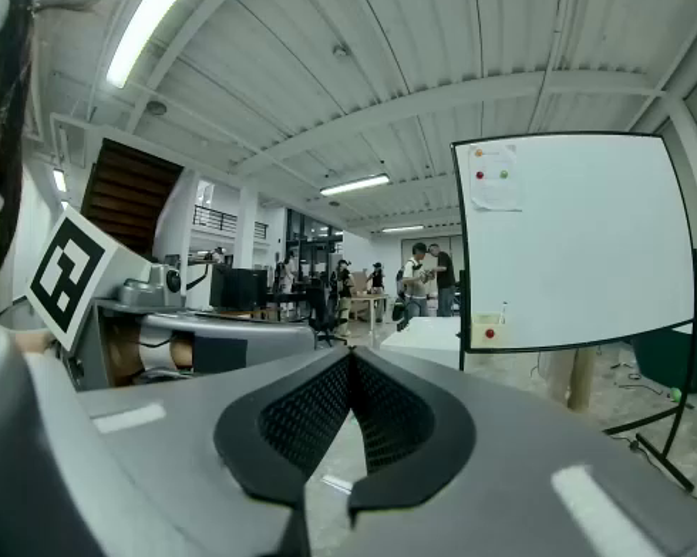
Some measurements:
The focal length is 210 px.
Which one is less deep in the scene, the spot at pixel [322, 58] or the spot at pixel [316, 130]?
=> the spot at pixel [322, 58]
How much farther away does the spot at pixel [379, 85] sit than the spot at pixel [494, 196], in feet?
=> 2.5 ft
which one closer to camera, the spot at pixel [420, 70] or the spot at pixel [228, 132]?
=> the spot at pixel [420, 70]
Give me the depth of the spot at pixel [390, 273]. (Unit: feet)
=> 14.6 ft
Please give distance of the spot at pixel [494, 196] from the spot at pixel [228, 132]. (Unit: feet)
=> 8.8 ft
